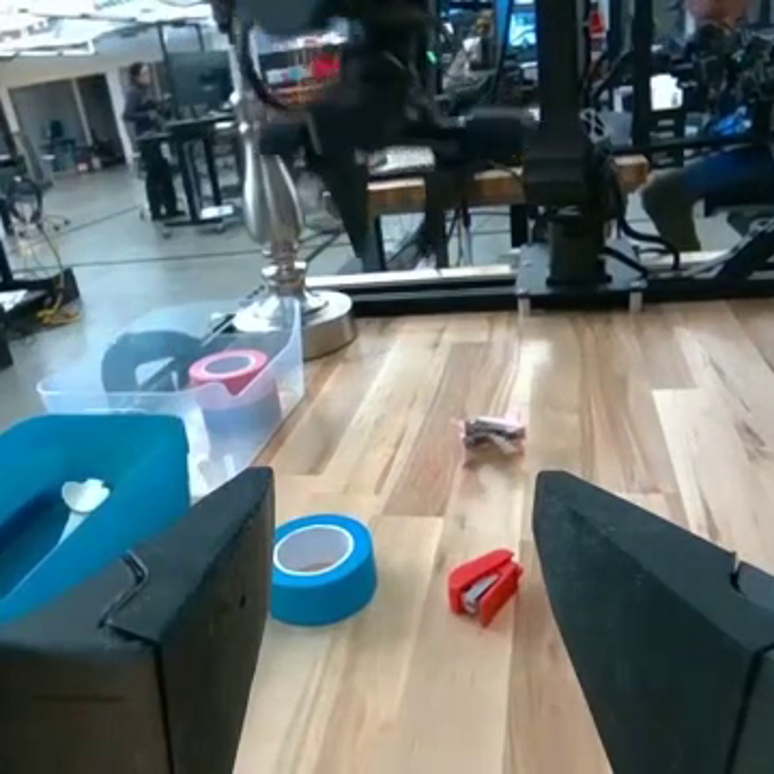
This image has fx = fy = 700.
Query: Should the TCP slide left or right to align with the red stapler at x=484, y=579?
Result: right
Query: left/right + up/down from the gripper axis to the blue tape roll
A rough figure will do.
Result: left by 23 mm, then down by 151 mm
Query: In the approach direction, what's the distance between the fingertips and the blue tape roll? A rough figure will do.
Result: 232 mm
Query: Is the red stapler at x=484, y=579 still farther away than 300 mm along the line the tool tip is pointing? Reply YES or NO.
Result: NO
